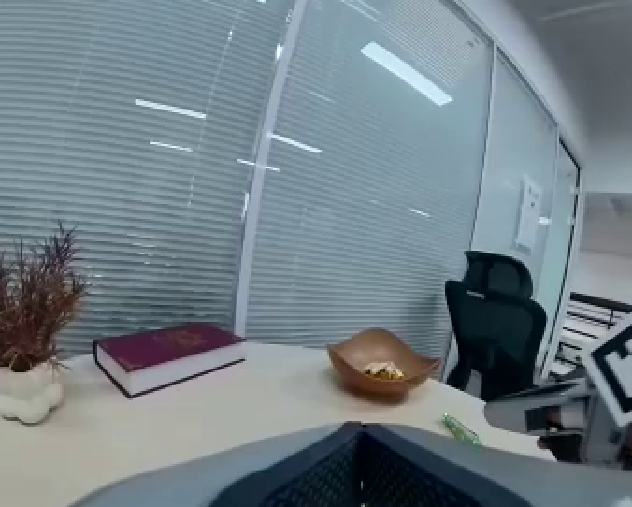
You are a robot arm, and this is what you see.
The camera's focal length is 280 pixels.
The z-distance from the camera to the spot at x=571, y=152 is 2.024 meters.
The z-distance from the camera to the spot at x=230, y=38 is 0.748 meters.
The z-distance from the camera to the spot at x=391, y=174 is 1.043 meters.
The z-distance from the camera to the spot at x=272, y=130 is 0.820 meters.
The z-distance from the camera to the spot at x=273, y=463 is 0.070 meters.
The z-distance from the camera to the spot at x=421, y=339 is 1.221 meters.
